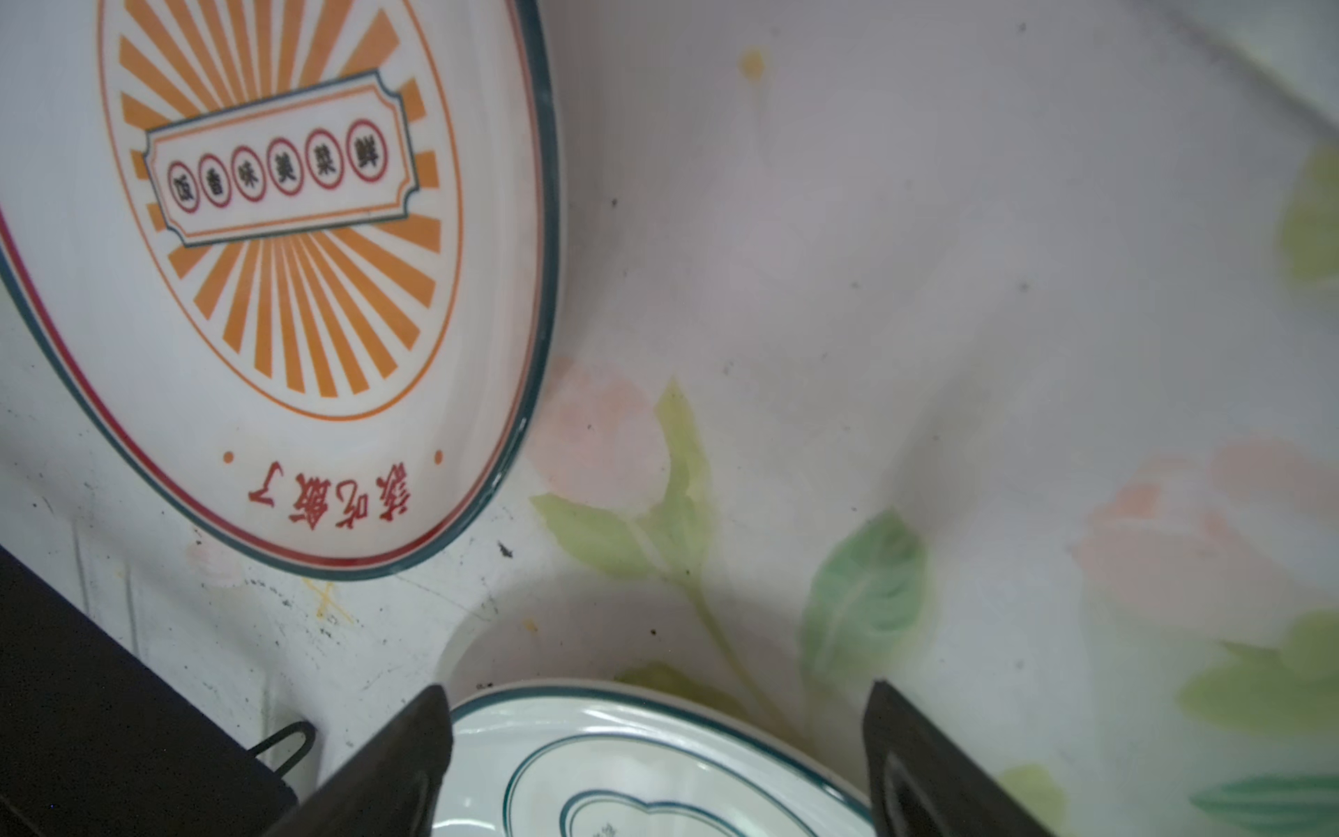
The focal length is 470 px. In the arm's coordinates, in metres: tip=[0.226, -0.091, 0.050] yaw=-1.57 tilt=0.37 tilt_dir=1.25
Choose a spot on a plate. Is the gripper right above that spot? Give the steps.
Plate: pixel (281, 172)
Going straight down, the gripper lands at: (700, 588)
Offset right in the picture ≈ -0.116 m
Offset up in the picture ≈ 0.101 m
Picture right, in the arm's axes = (cos(yaw), sin(yaw)) = (cos(-1.57), sin(-1.57)) = (0.001, -1.000)
Picture up, in the arm's axes = (-sin(yaw), cos(yaw)) = (1.000, 0.001)
Move = offset right · picture right + offset up · picture up = -0.116 · (0.001, -1.000) + 0.101 · (1.000, 0.001) = (0.101, 0.116) m
New position = tip + move = (0.226, -0.091) + (0.101, 0.116) = (0.327, 0.025) m
Distance to move = √(0.101² + 0.116²) = 0.154 m
Lined up (within 0.02 m)? 0.154 ≥ 0.02, so no
